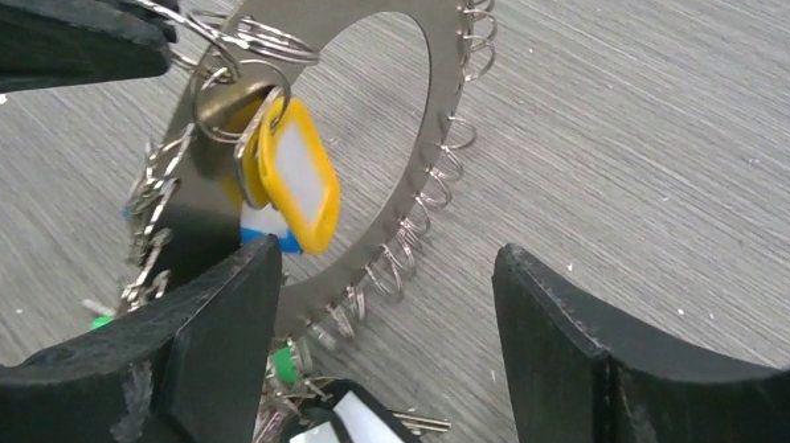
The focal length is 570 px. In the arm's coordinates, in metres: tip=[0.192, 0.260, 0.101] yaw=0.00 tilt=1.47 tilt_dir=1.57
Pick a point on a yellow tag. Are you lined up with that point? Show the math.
Yellow tag: pixel (295, 165)
Going straight down, the gripper lands at: (401, 357)
Error right in the image ≈ -0.017 m
Error up in the image ≈ 0.006 m
Image right, in the arm's axes = (cos(yaw), sin(yaw)) = (cos(0.00), sin(0.00)) = (1.000, 0.000)
Image up, in the arm's axes = (-sin(yaw), cos(yaw)) = (0.000, 1.000)
Move = error right * image right + error up * image up = -0.017 * (1.000, 0.000) + 0.006 * (0.000, 1.000) = (-0.017, 0.006) m
Target = tip + move = (0.192, 0.260) + (-0.017, 0.006) = (0.175, 0.266) m
Length of the move = sqrt((-0.017)^2 + 0.006^2) = 0.018 m
Lined up (within 0.02 m)? 0.018 < 0.02, so yes
